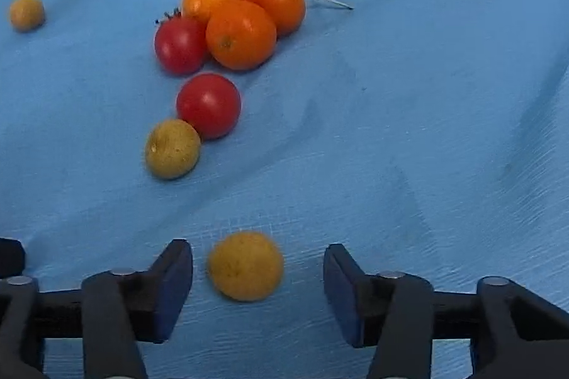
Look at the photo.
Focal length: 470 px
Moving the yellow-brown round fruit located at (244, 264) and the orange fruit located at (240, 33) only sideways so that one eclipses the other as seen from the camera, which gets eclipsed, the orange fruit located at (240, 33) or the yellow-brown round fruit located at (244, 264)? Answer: The orange fruit
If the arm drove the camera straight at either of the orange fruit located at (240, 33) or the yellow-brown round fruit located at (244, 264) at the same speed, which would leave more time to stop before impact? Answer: The orange fruit
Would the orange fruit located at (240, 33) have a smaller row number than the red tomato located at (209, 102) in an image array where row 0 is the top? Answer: Yes
